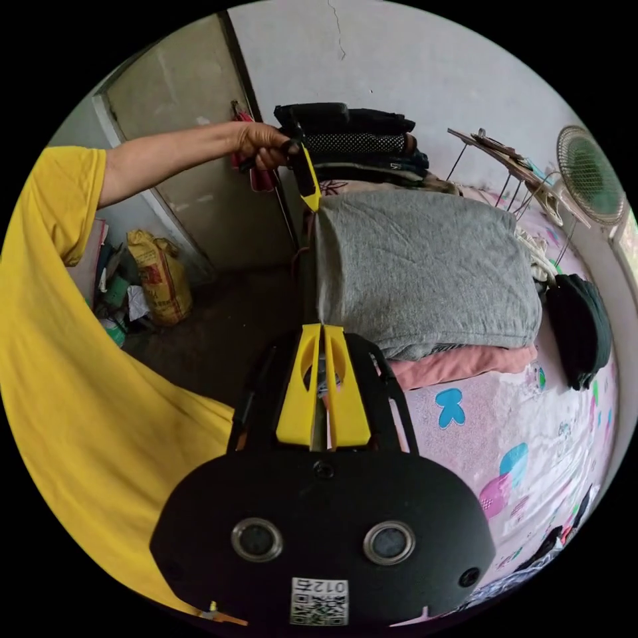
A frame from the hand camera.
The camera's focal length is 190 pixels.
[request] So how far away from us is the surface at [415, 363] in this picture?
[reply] About 217 mm
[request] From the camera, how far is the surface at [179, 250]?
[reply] About 996 mm
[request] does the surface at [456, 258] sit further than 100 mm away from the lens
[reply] Yes
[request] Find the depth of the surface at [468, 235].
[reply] About 213 mm
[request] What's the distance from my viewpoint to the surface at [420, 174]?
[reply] About 405 mm
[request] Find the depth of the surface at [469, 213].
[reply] About 221 mm
